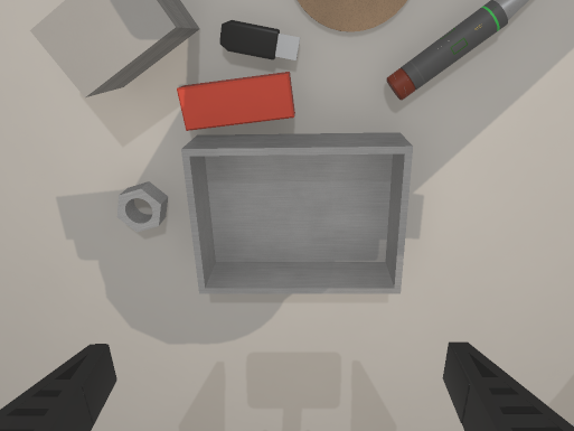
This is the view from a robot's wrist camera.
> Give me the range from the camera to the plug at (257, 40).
262 mm
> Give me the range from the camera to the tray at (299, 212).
321 mm
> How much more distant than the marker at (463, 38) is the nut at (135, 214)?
76 mm
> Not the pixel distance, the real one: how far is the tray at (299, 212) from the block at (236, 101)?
99 mm
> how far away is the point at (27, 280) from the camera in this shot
365 mm
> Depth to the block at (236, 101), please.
271 mm
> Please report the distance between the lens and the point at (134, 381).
406 mm
